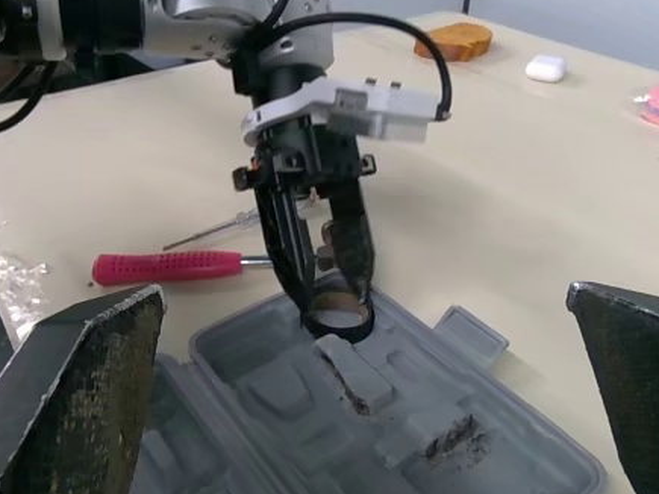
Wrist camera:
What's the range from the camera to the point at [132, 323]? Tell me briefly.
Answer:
The camera is separated from the point at [132, 323] by 8.5 centimetres.
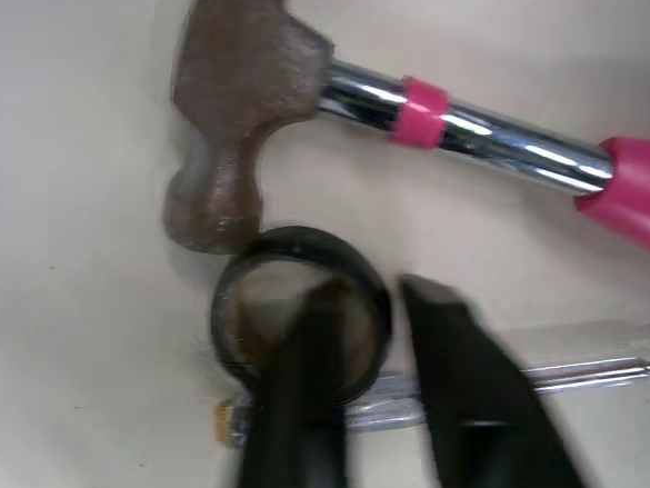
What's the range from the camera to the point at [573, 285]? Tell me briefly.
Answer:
The camera is separated from the point at [573, 285] by 9.0 centimetres.
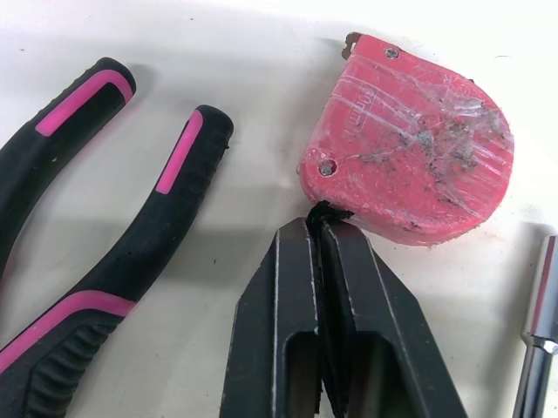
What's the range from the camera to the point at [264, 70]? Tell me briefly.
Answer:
The camera is separated from the point at [264, 70] by 13.0 centimetres.
